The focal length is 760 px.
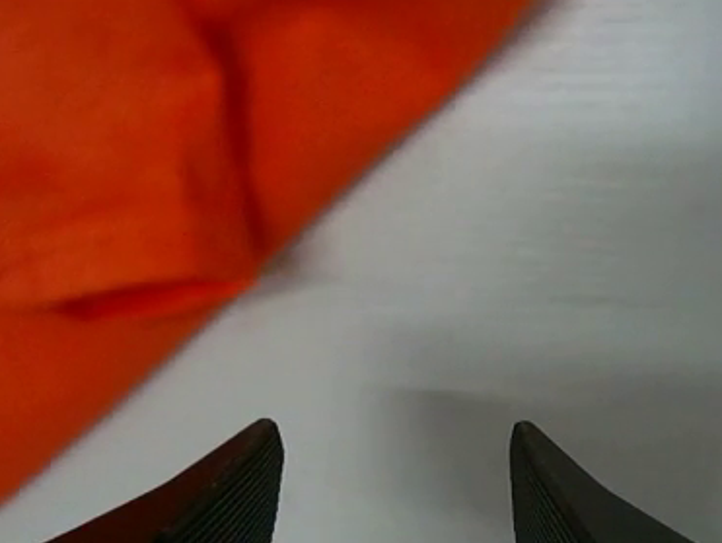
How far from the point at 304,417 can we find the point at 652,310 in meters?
0.094

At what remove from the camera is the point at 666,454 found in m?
0.164

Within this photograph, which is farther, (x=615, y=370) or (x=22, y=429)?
(x=22, y=429)

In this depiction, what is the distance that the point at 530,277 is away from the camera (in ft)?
0.547

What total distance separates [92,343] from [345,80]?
0.348 ft

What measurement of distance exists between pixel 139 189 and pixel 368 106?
2.08 inches

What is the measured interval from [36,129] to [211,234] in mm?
49

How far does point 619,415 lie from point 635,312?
25 mm

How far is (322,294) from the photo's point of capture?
0.621 ft

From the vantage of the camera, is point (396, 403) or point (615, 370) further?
point (396, 403)

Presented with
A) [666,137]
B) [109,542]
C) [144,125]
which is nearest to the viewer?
[109,542]

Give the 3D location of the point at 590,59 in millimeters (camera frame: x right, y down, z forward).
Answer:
(45, -41, 151)

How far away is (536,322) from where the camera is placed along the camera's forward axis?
16.9 centimetres

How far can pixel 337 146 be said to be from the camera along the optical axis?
168 millimetres

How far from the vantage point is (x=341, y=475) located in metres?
0.202

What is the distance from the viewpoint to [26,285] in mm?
184

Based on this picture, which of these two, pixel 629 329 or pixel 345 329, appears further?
pixel 345 329

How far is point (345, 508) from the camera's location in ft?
0.670

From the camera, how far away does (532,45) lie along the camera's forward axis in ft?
0.508

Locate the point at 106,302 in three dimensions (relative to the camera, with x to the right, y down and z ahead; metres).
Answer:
(-0.063, 0.008, 0.194)

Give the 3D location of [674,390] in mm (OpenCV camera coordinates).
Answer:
(68, 26, 160)

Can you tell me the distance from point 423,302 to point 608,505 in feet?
0.286

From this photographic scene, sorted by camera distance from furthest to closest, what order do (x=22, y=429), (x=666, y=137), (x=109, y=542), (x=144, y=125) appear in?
(x=22, y=429) > (x=144, y=125) > (x=666, y=137) > (x=109, y=542)
